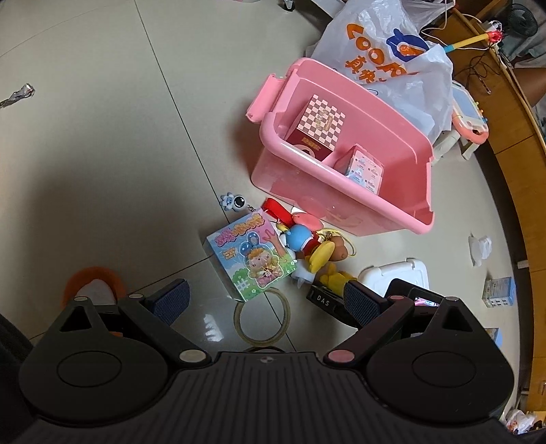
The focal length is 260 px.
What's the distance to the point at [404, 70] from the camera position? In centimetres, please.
36.6 centimetres

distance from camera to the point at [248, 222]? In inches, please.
12.3 inches

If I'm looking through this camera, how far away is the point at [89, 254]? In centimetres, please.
30.2 centimetres

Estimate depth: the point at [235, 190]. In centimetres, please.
39.5 centimetres

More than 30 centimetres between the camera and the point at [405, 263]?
yes

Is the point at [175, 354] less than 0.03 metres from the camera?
no

